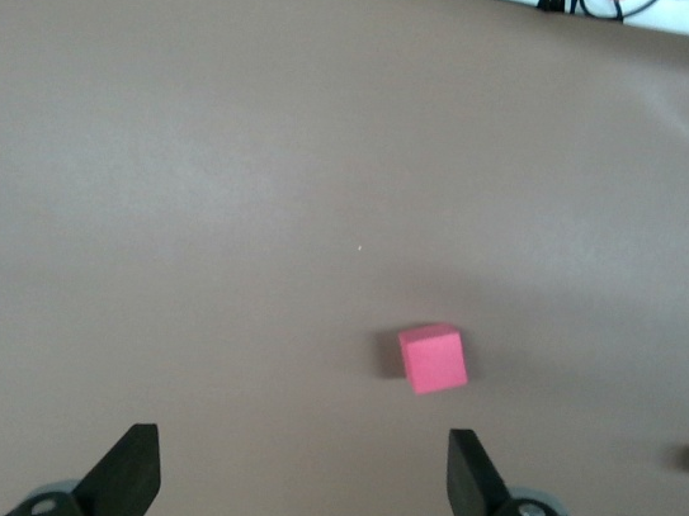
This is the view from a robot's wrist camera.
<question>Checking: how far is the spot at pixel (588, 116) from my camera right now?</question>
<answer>~59.4cm.</answer>
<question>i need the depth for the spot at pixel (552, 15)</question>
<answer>~58.7cm.</answer>
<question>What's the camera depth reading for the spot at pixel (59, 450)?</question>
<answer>~59.6cm.</answer>
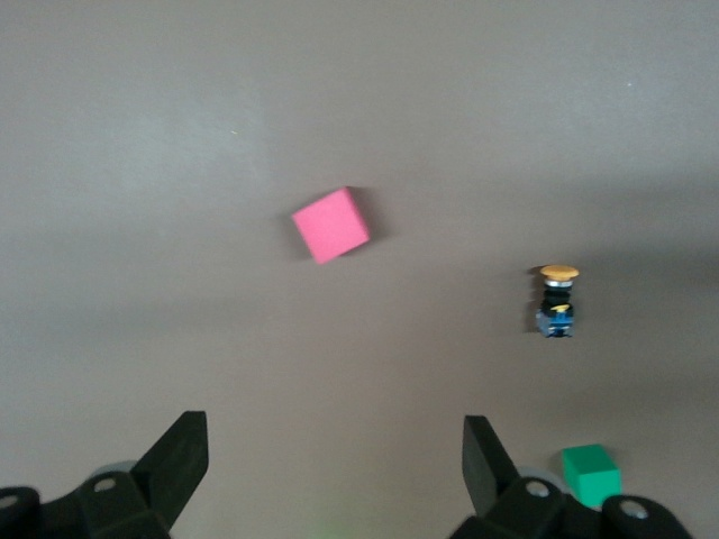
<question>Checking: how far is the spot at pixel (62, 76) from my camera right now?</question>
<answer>~47.9cm.</answer>
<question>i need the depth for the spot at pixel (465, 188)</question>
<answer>~49.4cm.</answer>
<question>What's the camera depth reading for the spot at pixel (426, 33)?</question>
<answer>~45.5cm.</answer>
